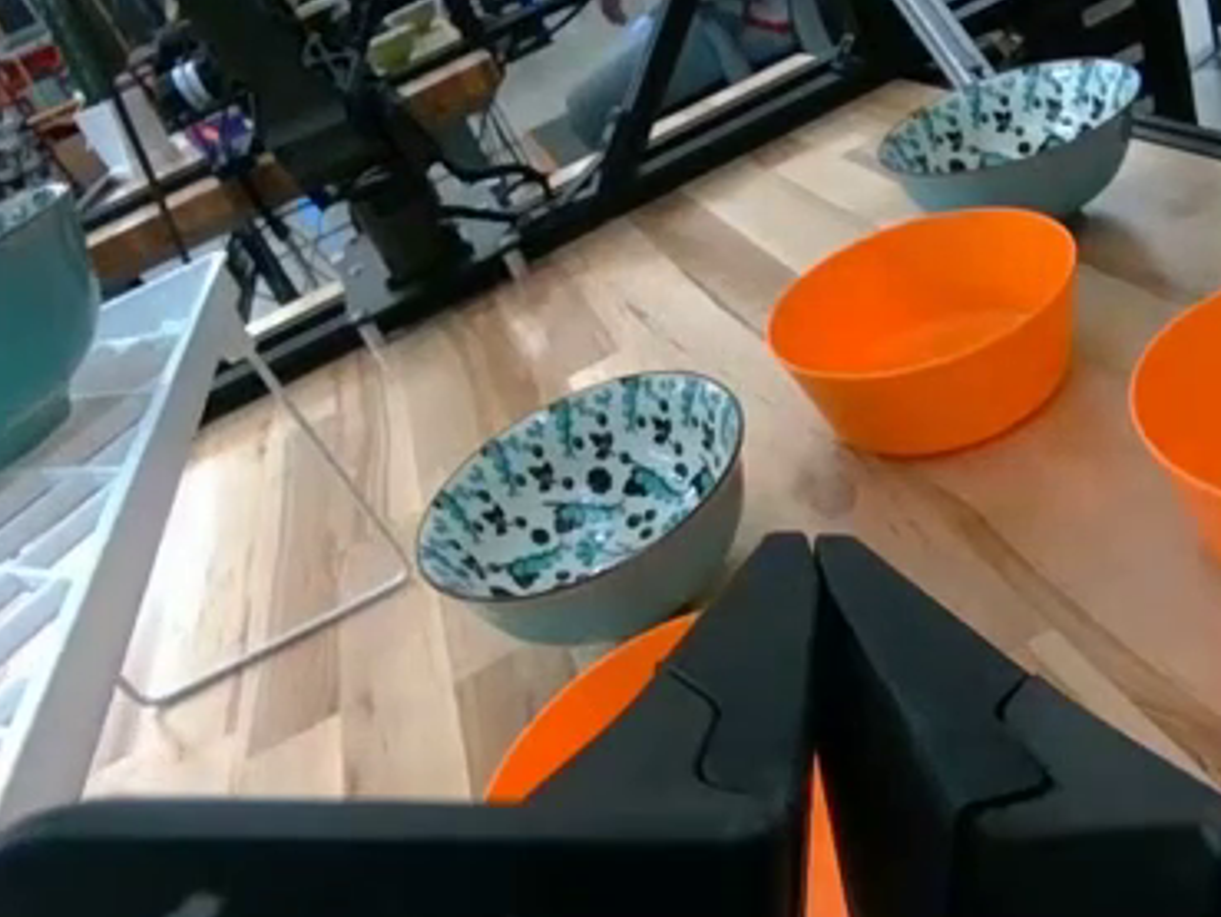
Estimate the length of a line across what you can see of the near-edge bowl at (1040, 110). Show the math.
Real span ≈ 11.8 cm
Opposite edges: (885, 139), (1126, 139)
Span in pixels = 1126 - 885 = 241 px
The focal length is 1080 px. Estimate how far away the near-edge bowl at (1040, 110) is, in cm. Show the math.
Depth = focal length × real span / span in pixels = 1080 × 11.8 / 241 = 52.9 cm
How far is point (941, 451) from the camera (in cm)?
39.5
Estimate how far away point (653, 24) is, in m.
0.718
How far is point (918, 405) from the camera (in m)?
0.374
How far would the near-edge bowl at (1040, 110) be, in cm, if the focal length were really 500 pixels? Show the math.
Depth = focal length × real span / span in pixels = 500 × 11.8 / 241 = 24.5 cm
